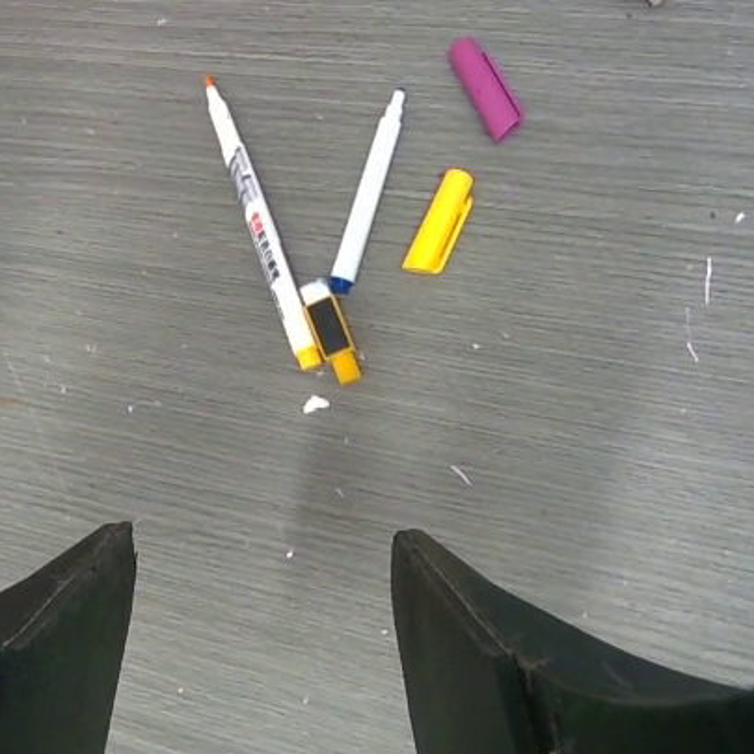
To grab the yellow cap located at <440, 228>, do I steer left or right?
right
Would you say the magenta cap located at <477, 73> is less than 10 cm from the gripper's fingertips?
no
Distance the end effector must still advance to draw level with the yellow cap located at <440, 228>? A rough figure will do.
17 cm
